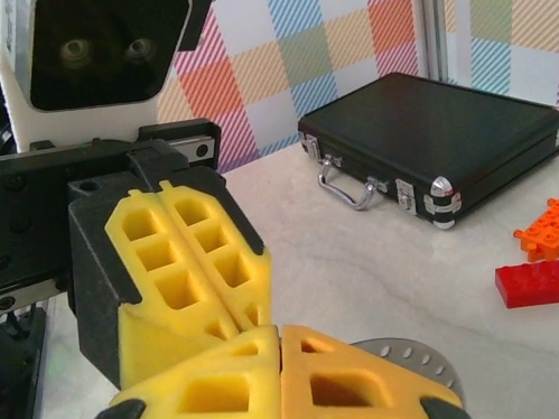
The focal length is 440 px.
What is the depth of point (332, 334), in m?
0.409
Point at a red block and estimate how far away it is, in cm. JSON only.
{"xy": [541, 282], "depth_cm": 37.2}
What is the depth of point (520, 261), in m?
0.422
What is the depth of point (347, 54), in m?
0.787
